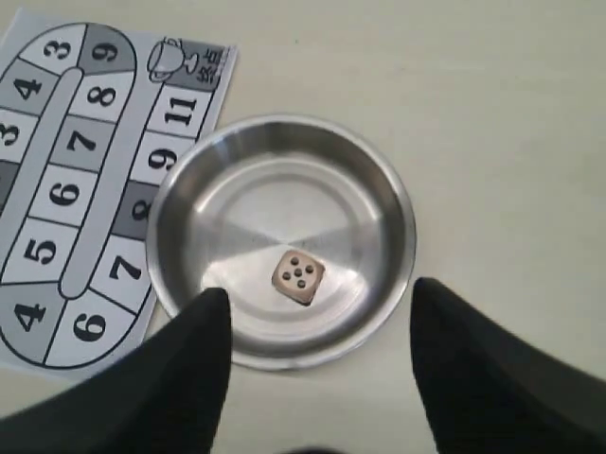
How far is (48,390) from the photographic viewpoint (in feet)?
1.07

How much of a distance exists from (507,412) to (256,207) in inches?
11.91

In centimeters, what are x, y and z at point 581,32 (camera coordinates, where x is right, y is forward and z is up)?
(24.6, 41.3, 15.4)

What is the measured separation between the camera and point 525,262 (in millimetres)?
343

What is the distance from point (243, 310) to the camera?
333mm

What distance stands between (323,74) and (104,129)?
190mm

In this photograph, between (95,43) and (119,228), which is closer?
(119,228)

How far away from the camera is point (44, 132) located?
391mm

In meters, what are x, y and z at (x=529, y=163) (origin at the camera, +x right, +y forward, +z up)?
(0.179, 0.370, 0.035)

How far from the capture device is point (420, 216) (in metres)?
0.36

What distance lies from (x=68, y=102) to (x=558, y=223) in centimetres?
40.6

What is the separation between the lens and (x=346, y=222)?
0.35 m

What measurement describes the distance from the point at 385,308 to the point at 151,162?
218mm

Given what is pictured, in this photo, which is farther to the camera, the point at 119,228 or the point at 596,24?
the point at 596,24

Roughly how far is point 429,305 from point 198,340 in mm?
49

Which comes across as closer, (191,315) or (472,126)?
(191,315)

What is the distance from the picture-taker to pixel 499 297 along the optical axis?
0.34m

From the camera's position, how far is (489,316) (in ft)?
1.08

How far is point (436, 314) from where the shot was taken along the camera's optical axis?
0.321 ft

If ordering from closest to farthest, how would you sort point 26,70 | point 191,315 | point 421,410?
point 191,315 < point 421,410 < point 26,70

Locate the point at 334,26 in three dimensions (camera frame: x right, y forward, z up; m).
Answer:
(0.030, 0.421, 0.163)

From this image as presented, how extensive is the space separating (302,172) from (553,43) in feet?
0.82

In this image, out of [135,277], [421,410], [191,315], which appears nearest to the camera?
[191,315]
